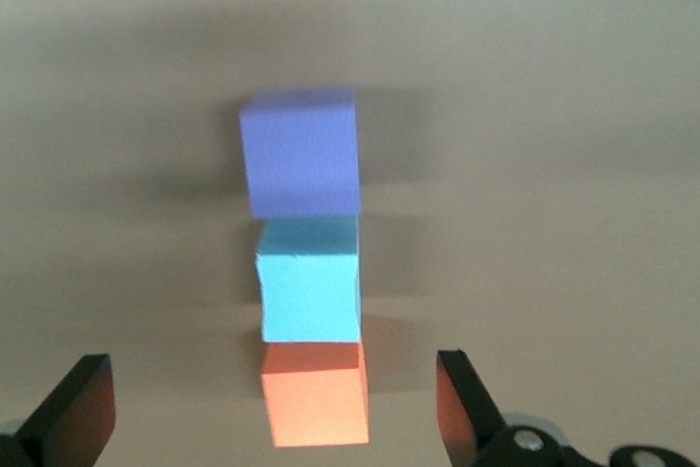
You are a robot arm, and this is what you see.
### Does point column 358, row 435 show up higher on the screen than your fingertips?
no

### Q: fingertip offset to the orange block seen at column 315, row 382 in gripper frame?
0.6 in to the right, 3.8 in down, 6.6 in forward

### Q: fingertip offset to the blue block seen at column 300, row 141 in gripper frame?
0.2 in to the right, 2.2 in up, 5.0 in forward

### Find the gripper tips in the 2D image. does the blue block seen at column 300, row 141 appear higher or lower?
higher

